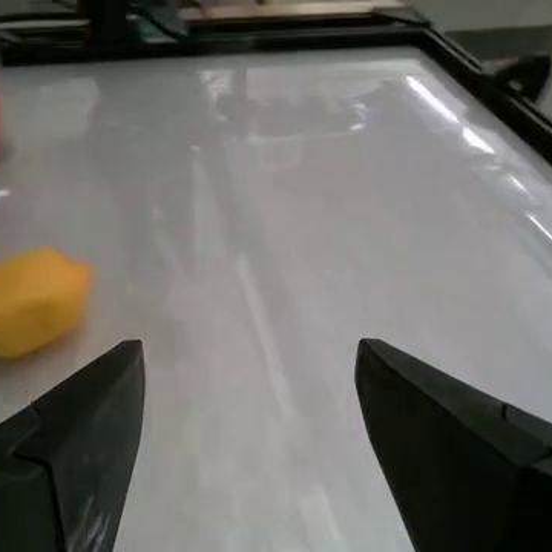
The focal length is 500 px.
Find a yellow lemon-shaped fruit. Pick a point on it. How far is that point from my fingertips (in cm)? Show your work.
Where the fingertips would meet: pixel (256, 365), depth ≈ 10.9 cm
Yellow lemon-shaped fruit: pixel (20, 305), depth ≈ 24.2 cm
Forward = object depth - fingertip depth = 24.2 - 10.9 = 13.3 cm
Right of the fingertips ≈ -10.1 cm
Down from the fingertips ≈ -0.6 cm
Straight-line distance = √(forward² + right² + down²) = √(13.3² + (-10.1)² + (-0.6)²) = 16.7 cm
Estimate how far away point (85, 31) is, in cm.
56.2
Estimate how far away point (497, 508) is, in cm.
6.3
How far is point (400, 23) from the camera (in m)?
0.58
